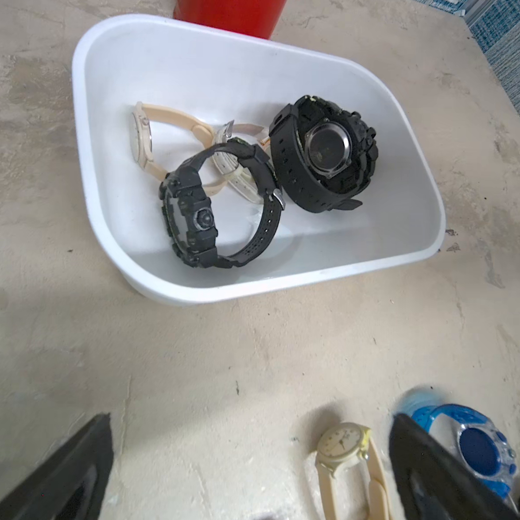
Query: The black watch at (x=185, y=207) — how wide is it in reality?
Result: Around 7.8 centimeters
